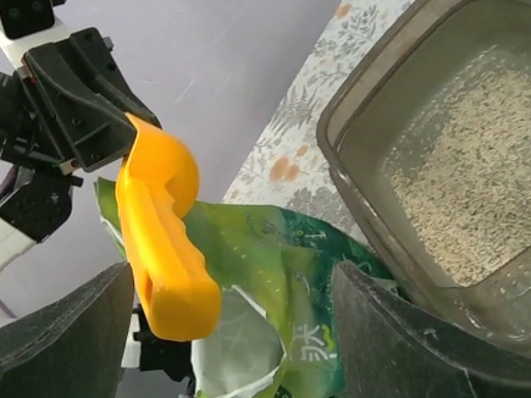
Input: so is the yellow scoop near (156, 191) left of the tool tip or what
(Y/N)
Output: Y
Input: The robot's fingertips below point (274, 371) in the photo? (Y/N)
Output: N
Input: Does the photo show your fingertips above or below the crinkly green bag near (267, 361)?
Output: above
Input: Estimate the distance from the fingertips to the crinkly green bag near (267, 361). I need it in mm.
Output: 201
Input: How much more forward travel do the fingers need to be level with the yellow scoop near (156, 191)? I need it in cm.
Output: 7.5
